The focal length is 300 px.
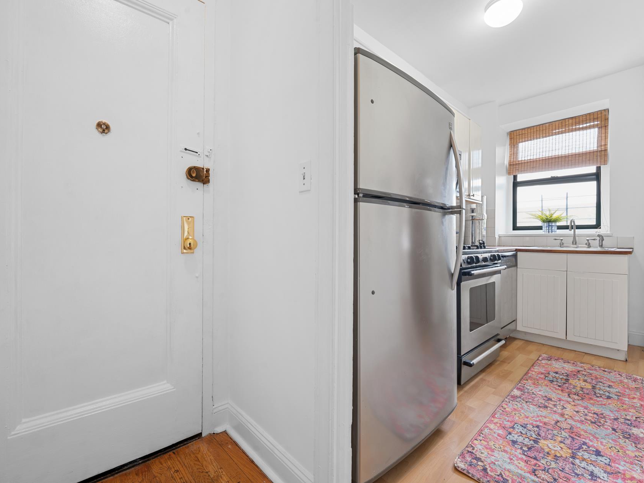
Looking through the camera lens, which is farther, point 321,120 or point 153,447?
point 153,447

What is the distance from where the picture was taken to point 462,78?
10.2 feet

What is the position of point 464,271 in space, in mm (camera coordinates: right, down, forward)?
(913, 195, 1949)

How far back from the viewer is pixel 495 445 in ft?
4.72

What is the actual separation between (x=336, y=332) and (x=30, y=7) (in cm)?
156

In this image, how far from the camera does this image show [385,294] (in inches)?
45.7

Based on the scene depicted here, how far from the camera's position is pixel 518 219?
12.6 feet

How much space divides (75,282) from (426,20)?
2.72m

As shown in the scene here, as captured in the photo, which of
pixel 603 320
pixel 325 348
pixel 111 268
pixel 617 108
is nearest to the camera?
pixel 325 348

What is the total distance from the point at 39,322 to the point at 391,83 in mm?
1589

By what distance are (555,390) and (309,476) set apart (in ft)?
6.04

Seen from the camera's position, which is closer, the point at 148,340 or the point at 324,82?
the point at 324,82

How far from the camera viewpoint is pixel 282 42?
47.1 inches

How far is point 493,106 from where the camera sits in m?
3.62

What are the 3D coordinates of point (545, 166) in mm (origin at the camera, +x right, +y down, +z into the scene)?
(2588, -866, 3544)

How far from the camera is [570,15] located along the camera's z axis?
219 centimetres

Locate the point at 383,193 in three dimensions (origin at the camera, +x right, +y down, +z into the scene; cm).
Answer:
(23, -18, 114)

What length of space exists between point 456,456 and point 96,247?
1783mm

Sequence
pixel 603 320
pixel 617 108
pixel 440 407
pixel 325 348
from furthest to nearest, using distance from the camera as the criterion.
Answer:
pixel 617 108 → pixel 603 320 → pixel 440 407 → pixel 325 348

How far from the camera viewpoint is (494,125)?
360 cm

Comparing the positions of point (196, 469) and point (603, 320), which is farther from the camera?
point (603, 320)

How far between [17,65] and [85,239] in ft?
2.06

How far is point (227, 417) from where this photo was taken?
151 cm
